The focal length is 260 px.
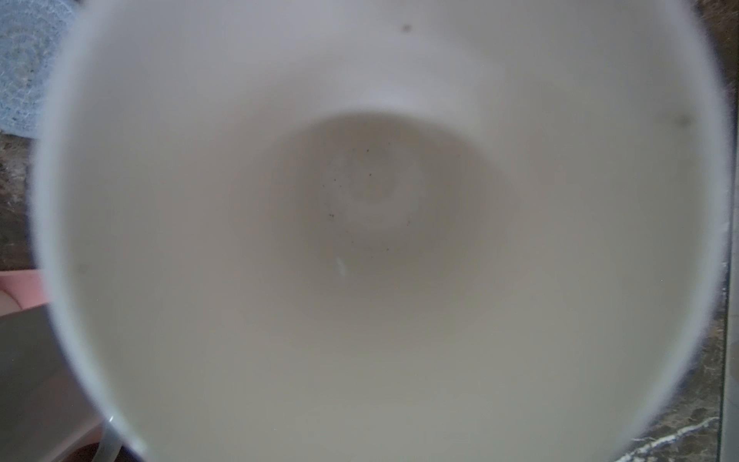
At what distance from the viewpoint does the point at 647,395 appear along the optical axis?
53 mm

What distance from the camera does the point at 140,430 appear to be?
47 millimetres

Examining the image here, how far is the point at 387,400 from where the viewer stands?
0.239ft

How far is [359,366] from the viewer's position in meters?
0.07

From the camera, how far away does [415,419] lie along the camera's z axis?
8.6 cm

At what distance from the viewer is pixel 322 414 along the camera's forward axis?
6.4 centimetres
